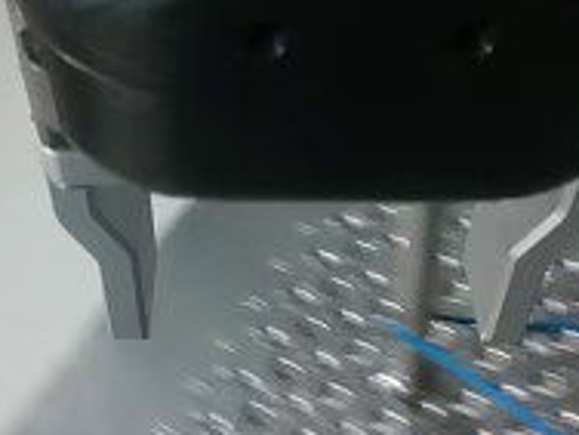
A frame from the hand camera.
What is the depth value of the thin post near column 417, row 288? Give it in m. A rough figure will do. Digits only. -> 0.28
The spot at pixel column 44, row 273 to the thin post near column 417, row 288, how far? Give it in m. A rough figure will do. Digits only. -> 0.16
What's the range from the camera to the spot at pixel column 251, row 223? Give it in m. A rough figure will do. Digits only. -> 0.37
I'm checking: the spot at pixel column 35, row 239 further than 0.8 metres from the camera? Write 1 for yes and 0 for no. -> 0
